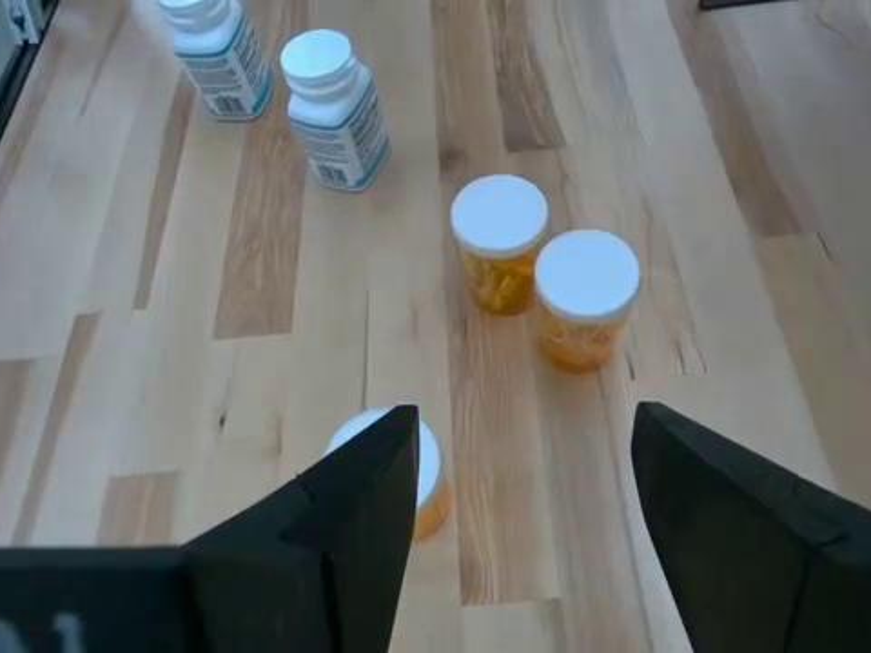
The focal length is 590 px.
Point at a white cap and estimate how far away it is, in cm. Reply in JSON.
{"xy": [498, 211], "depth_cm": 27.7}
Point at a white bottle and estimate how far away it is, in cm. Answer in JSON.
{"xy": [332, 107], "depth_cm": 32.5}
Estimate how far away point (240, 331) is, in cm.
33.6
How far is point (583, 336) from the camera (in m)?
0.267
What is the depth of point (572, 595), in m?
0.258
